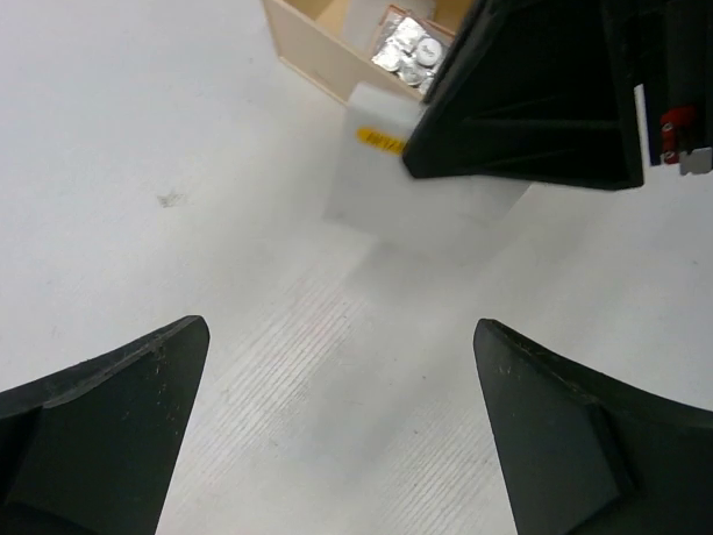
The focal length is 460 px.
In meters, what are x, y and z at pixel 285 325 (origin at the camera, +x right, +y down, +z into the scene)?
(-0.054, 0.044, 0.345)

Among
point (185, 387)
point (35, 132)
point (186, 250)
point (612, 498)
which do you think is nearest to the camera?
point (612, 498)

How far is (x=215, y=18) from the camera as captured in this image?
1.325 feet

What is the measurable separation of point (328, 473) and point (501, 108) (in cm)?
27.6

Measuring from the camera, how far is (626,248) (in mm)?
356

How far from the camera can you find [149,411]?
10.9cm

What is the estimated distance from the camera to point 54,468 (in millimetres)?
75

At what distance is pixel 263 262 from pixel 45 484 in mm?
286

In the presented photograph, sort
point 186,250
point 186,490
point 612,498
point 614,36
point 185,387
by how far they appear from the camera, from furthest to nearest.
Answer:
point 186,250 > point 186,490 > point 185,387 > point 614,36 > point 612,498

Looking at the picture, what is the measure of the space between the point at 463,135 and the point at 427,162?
0.061 feet

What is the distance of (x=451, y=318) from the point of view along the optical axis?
1.133 feet

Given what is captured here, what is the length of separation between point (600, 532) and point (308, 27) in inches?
13.07

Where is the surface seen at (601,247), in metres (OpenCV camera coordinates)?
(0.194, -0.016, 0.357)

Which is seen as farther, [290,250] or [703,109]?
[290,250]

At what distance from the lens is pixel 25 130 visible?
0.381 m

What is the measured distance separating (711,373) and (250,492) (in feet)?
1.152

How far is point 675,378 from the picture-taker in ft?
1.097

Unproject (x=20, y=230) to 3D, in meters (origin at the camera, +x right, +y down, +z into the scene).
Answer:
(-0.270, -0.029, 0.362)

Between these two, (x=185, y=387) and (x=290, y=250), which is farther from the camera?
(x=290, y=250)

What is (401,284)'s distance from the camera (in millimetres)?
351

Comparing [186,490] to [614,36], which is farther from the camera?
[186,490]

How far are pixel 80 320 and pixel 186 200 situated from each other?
0.122 metres

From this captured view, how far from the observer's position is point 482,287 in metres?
0.350
